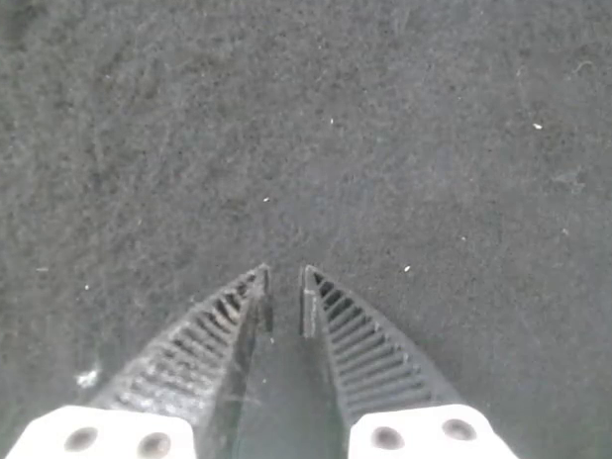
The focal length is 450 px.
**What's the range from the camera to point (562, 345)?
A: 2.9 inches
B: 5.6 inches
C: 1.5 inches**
B: 5.6 inches

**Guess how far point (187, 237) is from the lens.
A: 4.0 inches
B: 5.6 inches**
B: 5.6 inches

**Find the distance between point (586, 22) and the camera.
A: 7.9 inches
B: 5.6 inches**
B: 5.6 inches

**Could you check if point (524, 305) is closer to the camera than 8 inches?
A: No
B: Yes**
B: Yes

